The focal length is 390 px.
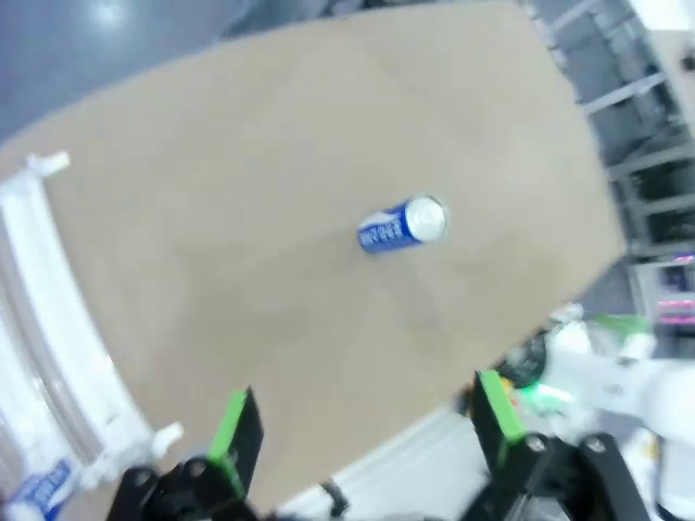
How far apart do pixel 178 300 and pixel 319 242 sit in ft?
0.62

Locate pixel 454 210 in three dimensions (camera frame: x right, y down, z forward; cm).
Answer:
(14.9, -10.7, 57.1)

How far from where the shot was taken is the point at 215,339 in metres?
0.44

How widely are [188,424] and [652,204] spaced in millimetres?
2698

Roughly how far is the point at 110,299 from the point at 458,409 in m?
0.64

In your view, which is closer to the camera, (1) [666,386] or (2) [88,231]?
(2) [88,231]

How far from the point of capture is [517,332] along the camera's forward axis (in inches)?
24.16

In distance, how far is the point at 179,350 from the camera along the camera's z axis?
42.3 centimetres

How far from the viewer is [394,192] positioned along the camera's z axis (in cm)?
53.4

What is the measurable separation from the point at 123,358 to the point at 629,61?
3.68 m

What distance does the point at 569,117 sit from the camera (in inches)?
27.51

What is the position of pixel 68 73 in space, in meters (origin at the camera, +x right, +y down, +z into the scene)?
(-1.087, -0.789, 1.051)

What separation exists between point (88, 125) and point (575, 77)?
109.71 inches

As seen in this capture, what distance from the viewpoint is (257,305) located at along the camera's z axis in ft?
1.51

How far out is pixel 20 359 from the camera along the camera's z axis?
1.114 feet

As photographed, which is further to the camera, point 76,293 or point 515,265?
point 515,265

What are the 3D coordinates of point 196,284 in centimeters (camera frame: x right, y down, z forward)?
(-18.7, 0.4, 43.4)

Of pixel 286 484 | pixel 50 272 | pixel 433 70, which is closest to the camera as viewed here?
pixel 50 272

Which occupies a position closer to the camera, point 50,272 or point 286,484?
point 50,272

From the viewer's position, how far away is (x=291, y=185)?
18.92 inches

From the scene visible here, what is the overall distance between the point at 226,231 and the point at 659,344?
11.287 ft

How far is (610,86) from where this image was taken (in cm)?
233.3

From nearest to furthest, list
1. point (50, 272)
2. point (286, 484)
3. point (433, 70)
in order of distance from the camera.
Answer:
point (50, 272)
point (286, 484)
point (433, 70)
